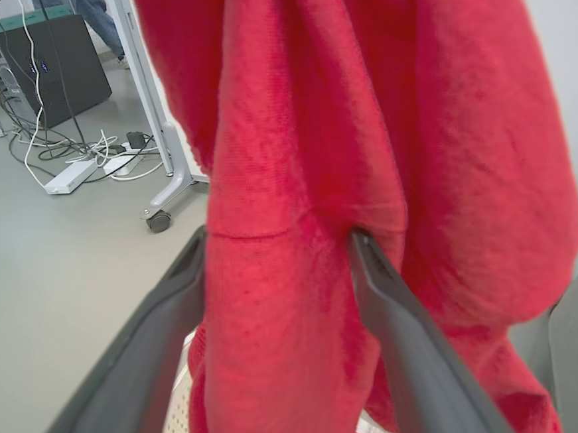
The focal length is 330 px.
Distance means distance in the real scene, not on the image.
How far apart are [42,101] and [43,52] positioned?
24.1 cm

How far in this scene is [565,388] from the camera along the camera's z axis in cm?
36.4

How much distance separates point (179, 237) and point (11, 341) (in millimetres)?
414

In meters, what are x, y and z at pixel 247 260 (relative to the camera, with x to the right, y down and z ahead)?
(-0.011, 0.012, 0.086)

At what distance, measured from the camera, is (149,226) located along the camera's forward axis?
86.8 cm

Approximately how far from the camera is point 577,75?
48.6 centimetres

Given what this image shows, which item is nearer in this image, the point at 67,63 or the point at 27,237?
the point at 27,237

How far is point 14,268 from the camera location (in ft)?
2.711

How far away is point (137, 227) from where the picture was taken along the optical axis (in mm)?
913

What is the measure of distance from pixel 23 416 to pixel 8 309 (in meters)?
0.300

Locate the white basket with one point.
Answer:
(174, 414)

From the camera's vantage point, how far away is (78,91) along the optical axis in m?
1.811

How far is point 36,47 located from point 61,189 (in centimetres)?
93.4

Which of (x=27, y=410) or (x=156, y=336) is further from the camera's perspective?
(x=27, y=410)

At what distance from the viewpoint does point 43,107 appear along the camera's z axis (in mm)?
1568

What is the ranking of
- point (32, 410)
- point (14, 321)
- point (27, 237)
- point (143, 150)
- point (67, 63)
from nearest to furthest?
point (32, 410)
point (14, 321)
point (27, 237)
point (143, 150)
point (67, 63)

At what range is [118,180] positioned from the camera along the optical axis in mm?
1134

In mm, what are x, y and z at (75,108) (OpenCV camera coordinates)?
(-1212, -616, 1796)
